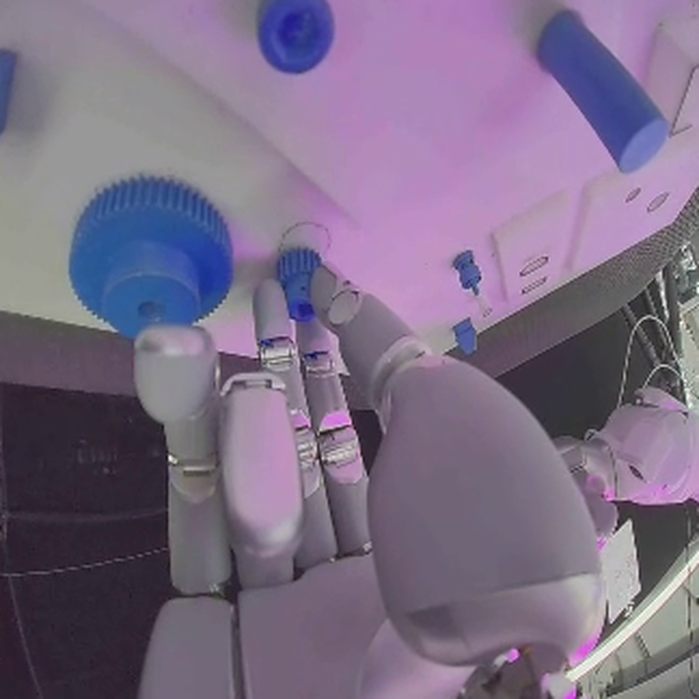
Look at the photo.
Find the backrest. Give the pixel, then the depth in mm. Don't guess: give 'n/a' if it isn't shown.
n/a

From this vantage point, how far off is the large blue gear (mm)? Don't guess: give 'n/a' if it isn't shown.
~81 millimetres

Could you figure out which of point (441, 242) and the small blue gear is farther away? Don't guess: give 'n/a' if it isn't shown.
Point (441, 242)

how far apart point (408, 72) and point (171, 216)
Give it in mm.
~76 millimetres

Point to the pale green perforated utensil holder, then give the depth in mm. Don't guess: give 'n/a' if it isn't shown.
n/a

